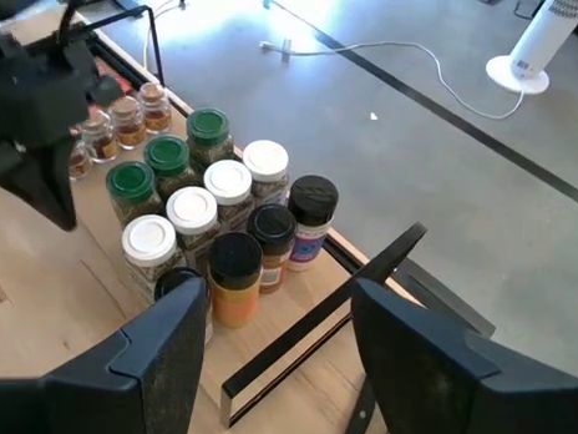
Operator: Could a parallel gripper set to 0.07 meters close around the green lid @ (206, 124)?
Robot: yes
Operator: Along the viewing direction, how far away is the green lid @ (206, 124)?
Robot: roughly 0.413 meters
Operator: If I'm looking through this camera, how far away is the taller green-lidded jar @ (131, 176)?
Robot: roughly 0.378 meters
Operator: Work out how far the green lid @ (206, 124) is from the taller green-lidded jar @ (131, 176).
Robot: roughly 0.095 meters
